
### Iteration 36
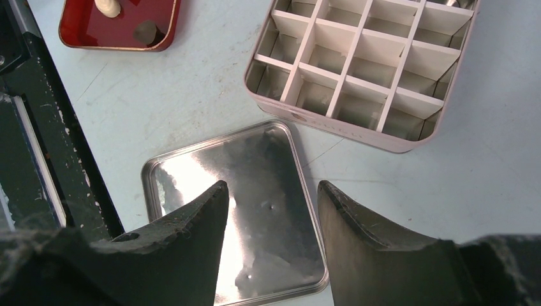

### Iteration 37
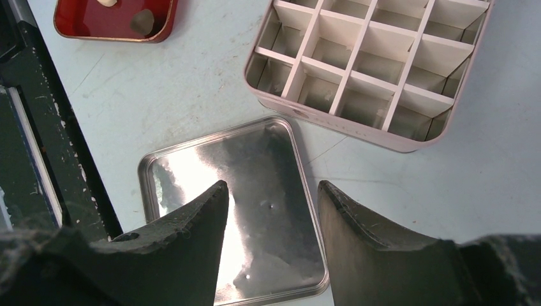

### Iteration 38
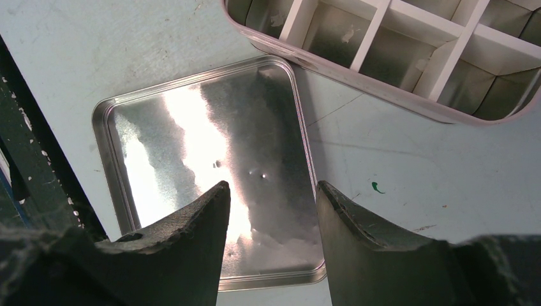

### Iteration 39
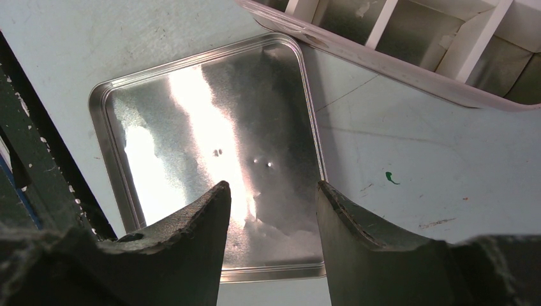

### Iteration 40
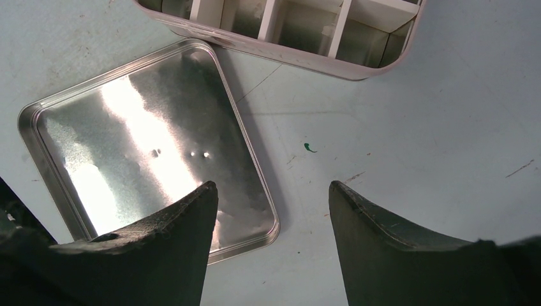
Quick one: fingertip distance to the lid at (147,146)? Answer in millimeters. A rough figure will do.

147 mm

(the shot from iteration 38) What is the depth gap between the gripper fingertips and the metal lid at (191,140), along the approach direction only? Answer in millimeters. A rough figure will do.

79 mm

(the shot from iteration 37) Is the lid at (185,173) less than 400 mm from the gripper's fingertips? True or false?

true

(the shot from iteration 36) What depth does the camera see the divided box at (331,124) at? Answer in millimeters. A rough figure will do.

256 mm

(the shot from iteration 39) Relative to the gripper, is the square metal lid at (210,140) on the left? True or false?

true

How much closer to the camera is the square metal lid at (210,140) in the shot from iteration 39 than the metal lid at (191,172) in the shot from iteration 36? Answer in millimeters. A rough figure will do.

101 mm

